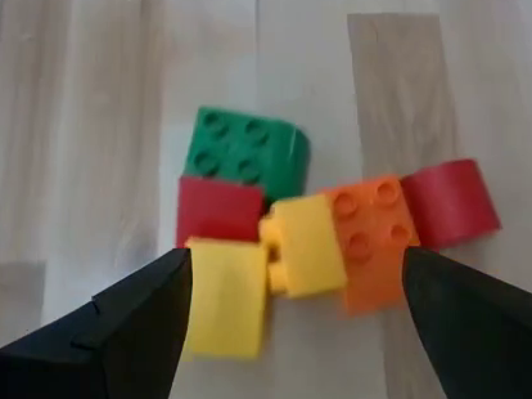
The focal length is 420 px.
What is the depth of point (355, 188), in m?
0.158
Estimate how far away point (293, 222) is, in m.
0.143
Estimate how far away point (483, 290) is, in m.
0.078
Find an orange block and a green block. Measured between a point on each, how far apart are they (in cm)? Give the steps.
Orange block: at (375, 231), depth ≈ 15.5 cm
Green block: at (247, 148), depth ≈ 16.0 cm
Offset in the image plane ≈ 5.7 cm
Depth offset = 16.0 - 15.5 = 0.5 cm
Distance = sqrt(offset in the image plane^2 + depth offset^2) = sqrt(5.7^2 + 0.5^2) = 5.7 cm
